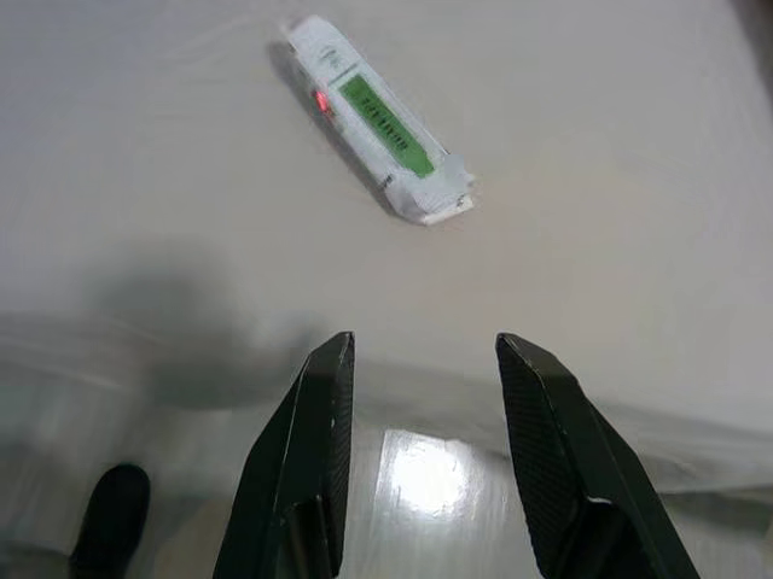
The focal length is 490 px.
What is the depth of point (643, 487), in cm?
6.9
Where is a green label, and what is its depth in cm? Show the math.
Location: (382, 121)
Edge pixels: (348, 82), (427, 174)
Size in pixels = √((427 - 348)² + (174 - 82)²) = 121 px
True size ≈ 7.5 cm
Distance = focal length · true size / size in pixels = 490 · 7.5 / 121 = 30.4 cm
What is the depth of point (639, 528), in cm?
6.4
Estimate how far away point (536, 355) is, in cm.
9.7
